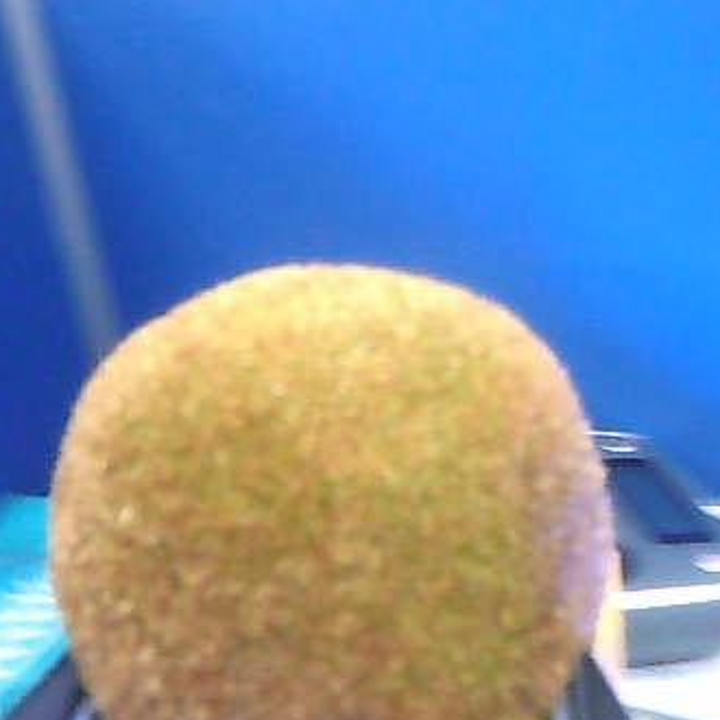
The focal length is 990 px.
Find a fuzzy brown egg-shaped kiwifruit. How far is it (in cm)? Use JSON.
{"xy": [330, 518], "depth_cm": 7.5}
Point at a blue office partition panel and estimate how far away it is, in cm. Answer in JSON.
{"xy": [500, 132], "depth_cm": 61.3}
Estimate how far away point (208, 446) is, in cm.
7.7
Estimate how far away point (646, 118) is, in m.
0.578
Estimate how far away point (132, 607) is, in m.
0.077
